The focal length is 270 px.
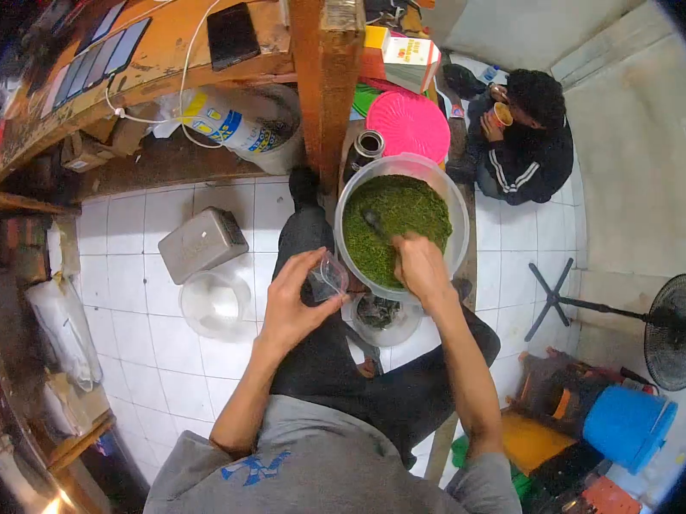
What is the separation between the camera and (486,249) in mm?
1202

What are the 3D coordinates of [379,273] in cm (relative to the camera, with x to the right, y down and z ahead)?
(6.6, 3.0, 47.6)

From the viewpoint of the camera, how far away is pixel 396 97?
2.050 ft

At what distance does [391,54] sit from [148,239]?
1.243 meters

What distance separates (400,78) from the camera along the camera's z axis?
0.584 m

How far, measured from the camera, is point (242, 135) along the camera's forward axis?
0.599 metres

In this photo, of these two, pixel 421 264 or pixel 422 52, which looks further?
pixel 422 52

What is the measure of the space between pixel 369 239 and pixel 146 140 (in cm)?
107.2

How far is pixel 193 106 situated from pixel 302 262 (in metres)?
0.415

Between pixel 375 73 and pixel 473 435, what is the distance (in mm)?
841

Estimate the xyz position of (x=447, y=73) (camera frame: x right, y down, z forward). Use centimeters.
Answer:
(58.9, -102.3, 112.8)

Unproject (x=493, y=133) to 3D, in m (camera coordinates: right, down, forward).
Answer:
(0.618, -0.504, 0.865)

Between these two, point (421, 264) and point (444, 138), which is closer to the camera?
point (421, 264)

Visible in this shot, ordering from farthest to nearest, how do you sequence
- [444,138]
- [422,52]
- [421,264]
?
[444,138], [422,52], [421,264]

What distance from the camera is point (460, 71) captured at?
1.084m

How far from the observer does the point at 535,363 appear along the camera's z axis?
128.2 centimetres

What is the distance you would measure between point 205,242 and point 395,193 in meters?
0.676

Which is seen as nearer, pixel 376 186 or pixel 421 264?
pixel 421 264

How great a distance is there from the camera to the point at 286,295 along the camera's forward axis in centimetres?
33.0

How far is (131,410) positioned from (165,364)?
45.2 cm

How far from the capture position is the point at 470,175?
1124 mm

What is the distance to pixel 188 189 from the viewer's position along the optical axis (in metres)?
1.018

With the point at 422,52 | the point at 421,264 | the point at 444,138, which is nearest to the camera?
the point at 421,264
